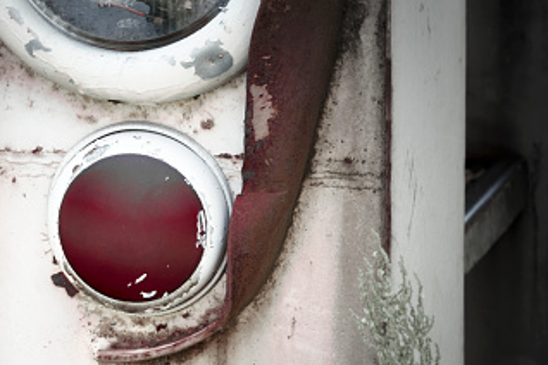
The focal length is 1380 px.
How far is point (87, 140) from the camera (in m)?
1.074
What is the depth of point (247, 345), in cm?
107.8
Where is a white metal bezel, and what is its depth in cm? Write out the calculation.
Pixel: (183, 164)
Endpoints: (99, 131), (212, 284)
Size in the image = sqrt((212 - 99)^2 + (284 - 131)^2) = 190 px
Actual size ≈ 14.5 cm
Depth = focal length * actual size / size in the image = 1380 * 14.5 / 190 = 105.3 cm
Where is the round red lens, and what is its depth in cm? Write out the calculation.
Pixel: (131, 228)
Endpoints: (81, 173), (181, 284)
Size in the image = sqrt((181 - 81)^2 + (284 - 173)^2) = 149 px
Actual size ≈ 11.2 cm
Depth = focal length * actual size / size in the image = 1380 * 11.2 / 149 = 103.7 cm
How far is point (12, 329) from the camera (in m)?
1.104
